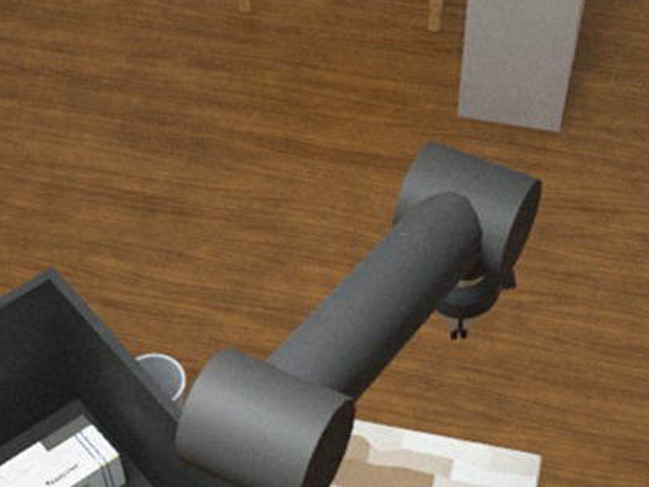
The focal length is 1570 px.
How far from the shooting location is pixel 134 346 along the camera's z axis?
262.5 cm

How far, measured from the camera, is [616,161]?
9.469ft

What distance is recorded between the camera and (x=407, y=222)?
120.1cm

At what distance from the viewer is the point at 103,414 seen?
1.676 m

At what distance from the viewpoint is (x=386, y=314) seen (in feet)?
3.666

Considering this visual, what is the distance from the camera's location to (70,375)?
169.8 centimetres
